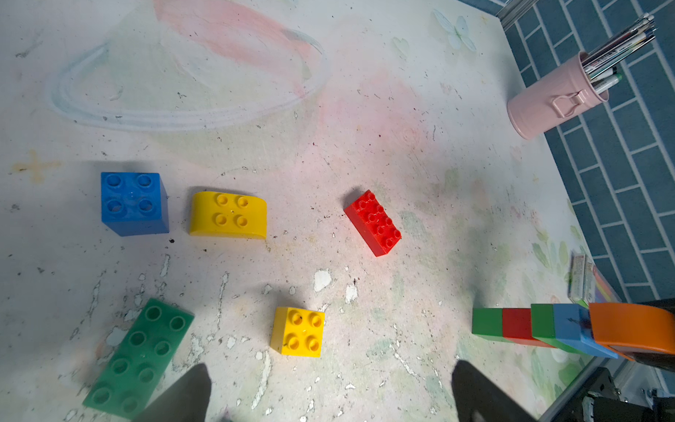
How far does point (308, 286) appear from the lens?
0.772 feet

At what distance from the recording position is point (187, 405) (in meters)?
0.07

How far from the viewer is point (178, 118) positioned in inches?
8.94

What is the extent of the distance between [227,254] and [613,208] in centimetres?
78.7

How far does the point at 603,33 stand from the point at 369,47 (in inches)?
21.76

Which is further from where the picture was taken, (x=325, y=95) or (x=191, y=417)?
(x=325, y=95)

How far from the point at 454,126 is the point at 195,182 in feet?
1.31

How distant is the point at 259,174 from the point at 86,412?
201 millimetres

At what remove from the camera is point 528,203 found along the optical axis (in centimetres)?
47.1

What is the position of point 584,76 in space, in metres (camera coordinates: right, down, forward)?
(0.417, -0.212, 0.443)

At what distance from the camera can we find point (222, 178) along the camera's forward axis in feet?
0.75

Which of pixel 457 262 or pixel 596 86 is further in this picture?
pixel 596 86

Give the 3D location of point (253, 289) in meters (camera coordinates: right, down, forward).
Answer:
(-0.074, 0.065, 0.212)

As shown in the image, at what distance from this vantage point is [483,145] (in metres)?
0.45

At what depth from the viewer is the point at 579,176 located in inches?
23.81

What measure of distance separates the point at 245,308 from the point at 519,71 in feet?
2.52

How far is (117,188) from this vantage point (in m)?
0.16

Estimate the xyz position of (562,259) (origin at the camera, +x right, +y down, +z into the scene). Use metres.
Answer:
(0.425, 0.086, 0.475)

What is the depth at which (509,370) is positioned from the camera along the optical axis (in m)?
0.33

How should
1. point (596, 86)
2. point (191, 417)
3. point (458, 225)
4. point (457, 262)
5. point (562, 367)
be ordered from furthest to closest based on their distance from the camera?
point (596, 86), point (562, 367), point (458, 225), point (457, 262), point (191, 417)

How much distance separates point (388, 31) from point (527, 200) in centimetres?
37.5

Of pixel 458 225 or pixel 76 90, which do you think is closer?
pixel 76 90

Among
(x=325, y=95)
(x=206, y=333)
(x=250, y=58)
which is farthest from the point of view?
(x=325, y=95)
